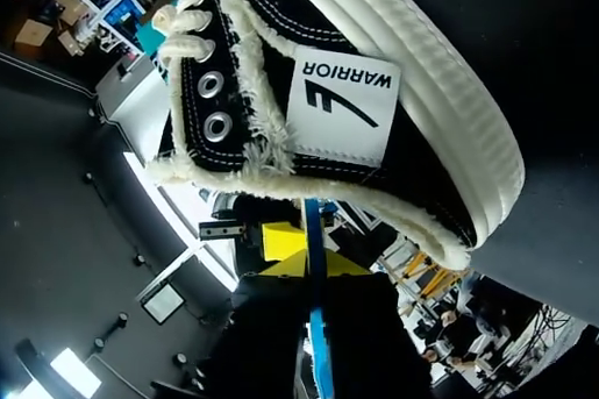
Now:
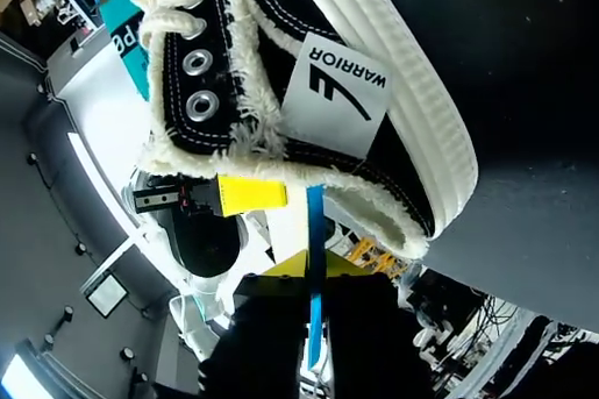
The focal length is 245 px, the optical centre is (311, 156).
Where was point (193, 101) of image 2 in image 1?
[209, 123]
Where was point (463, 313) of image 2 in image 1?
[522, 317]
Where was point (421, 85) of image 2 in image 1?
[444, 71]
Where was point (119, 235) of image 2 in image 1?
[178, 247]
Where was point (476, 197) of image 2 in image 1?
[525, 196]
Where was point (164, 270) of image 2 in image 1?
[225, 279]
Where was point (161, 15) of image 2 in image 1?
[174, 41]
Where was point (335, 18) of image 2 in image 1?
[335, 15]
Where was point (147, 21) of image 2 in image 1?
[163, 48]
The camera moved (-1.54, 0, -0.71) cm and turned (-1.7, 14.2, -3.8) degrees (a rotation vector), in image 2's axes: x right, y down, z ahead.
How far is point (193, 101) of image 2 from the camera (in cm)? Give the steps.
In image 1: (209, 123)
Lens distortion: too large to triangulate
Depth ≈ 8.2 cm
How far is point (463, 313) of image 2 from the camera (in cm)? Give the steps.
In image 1: (522, 317)
Lens distortion: too large to triangulate
Depth ≈ 89.0 cm
